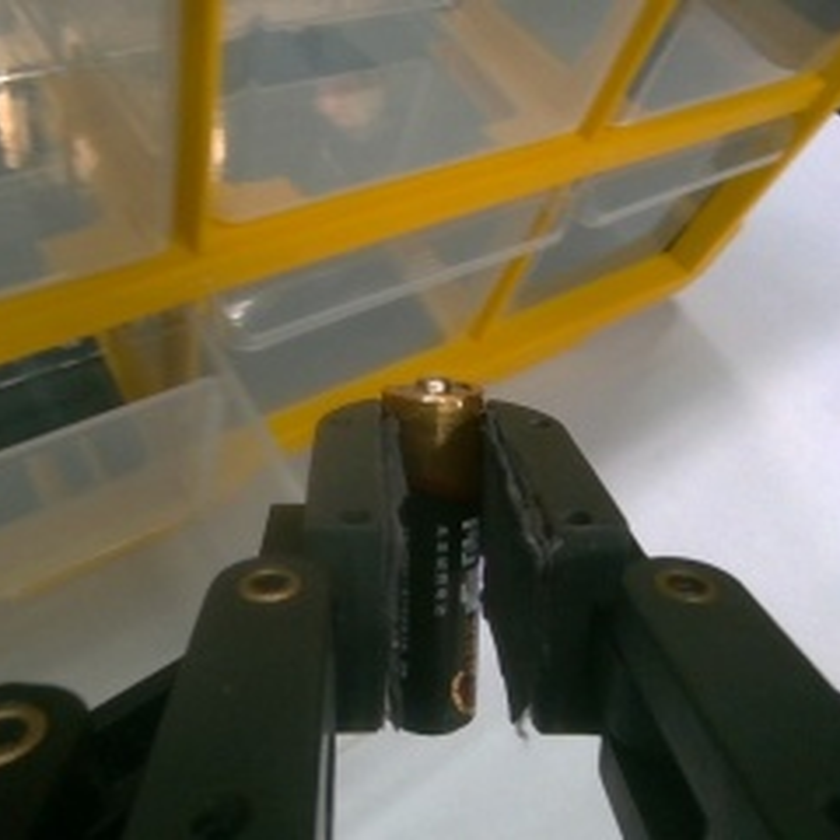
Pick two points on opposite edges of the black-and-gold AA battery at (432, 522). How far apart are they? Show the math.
Real span ≈ 4.7 cm
Endpoints: (432, 379), (432, 733)
Span in the image = 733 - 379 = 354 px
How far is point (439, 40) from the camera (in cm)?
16.2
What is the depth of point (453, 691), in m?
0.097
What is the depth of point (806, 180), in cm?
45.1
